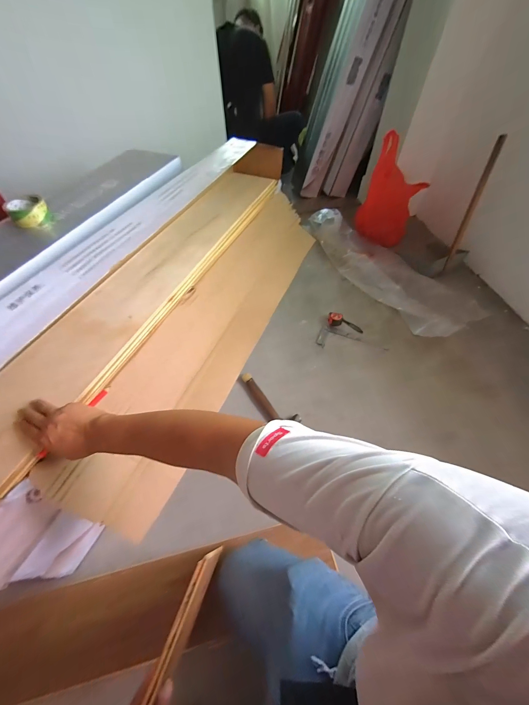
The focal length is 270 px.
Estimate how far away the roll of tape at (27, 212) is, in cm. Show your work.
Endpoints: (4, 210), (49, 210)
Real span ~ 11.7 cm
Apparent span = 49 - 4 = 45 px
Distance = focal length * real span / apparent span = 270 * 11.7 / 45 = 70.2 cm
